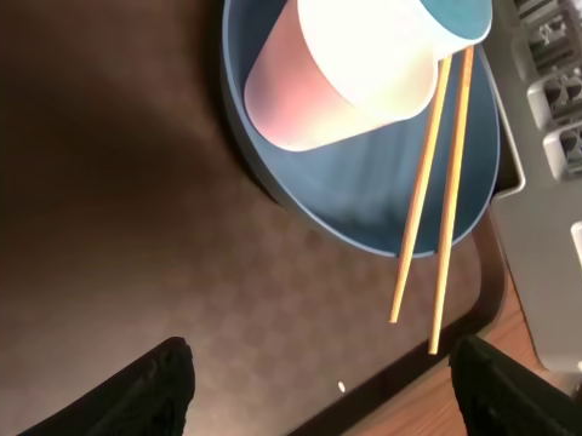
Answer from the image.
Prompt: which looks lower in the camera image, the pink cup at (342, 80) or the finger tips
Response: The finger tips are lower in the camera image.

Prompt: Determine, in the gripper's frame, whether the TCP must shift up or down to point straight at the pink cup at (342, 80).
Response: Move the gripper up.

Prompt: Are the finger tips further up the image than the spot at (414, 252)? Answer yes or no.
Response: No.

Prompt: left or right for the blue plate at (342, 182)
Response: Confirmed: right.

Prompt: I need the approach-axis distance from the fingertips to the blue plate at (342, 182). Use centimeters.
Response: Estimated 16.6 cm.

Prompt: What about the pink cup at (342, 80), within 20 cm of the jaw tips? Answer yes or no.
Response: Yes

